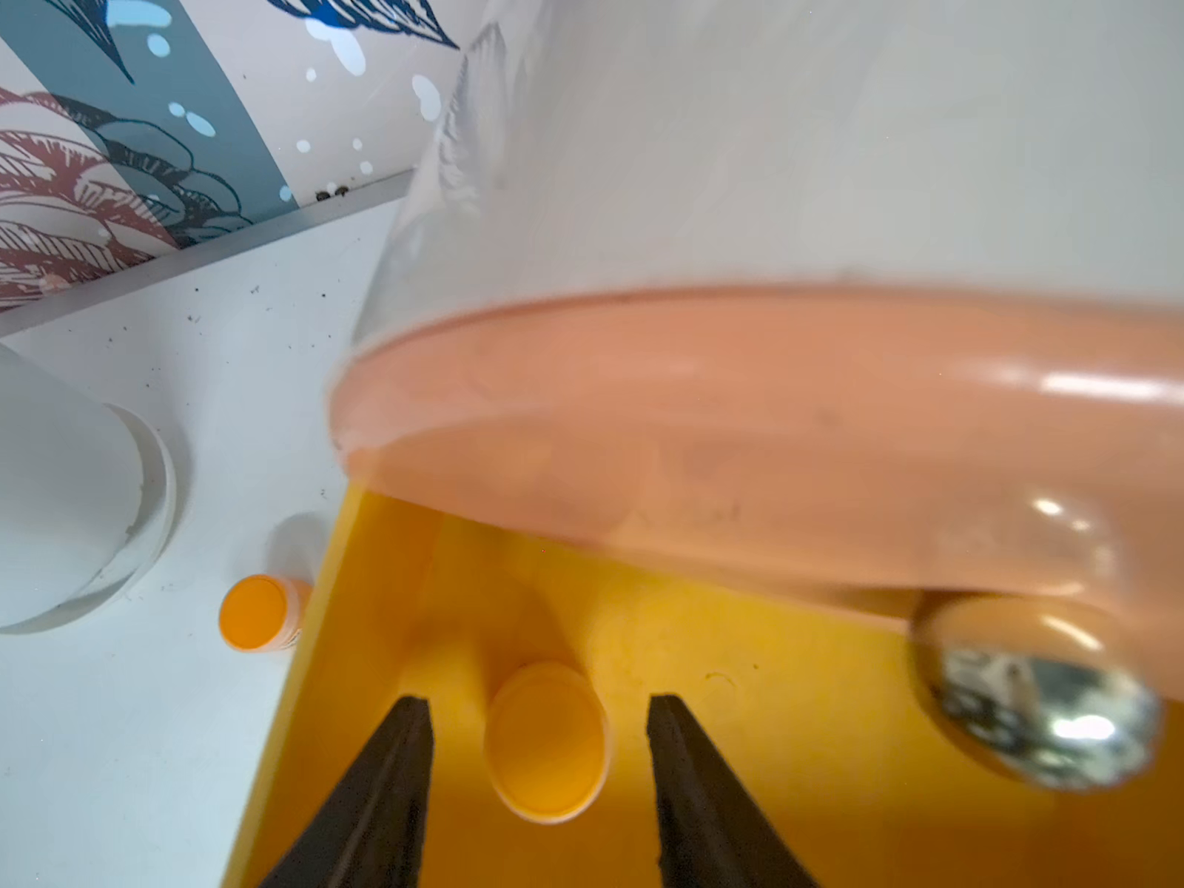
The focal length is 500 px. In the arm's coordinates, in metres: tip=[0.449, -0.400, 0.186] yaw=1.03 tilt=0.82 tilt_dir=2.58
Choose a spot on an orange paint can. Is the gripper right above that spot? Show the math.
Orange paint can: pixel (545, 742)
Spot straight below the gripper: (538, 660)
Offset right in the image ≈ 0.001 m
Offset up in the image ≈ -0.011 m
Image right, in the arm's axes = (cos(yaw), sin(yaw)) = (cos(1.03), sin(1.03)) = (0.515, 0.857)
Image up, in the arm's axes = (-sin(yaw), cos(yaw)) = (-0.857, 0.515)
Move = offset right × image right + offset up × image up = 0.001 × (0.515, 0.857) + (-0.011) × (-0.857, 0.515) = (0.010, -0.005) m
Goal = tip + move = (0.449, -0.400) + (0.010, -0.005) = (0.459, -0.405) m
Length of the move = √(0.010² + (-0.005)²) = 0.011 m
Lined up (within 0.02 m)? 0.011 < 0.02, so yes
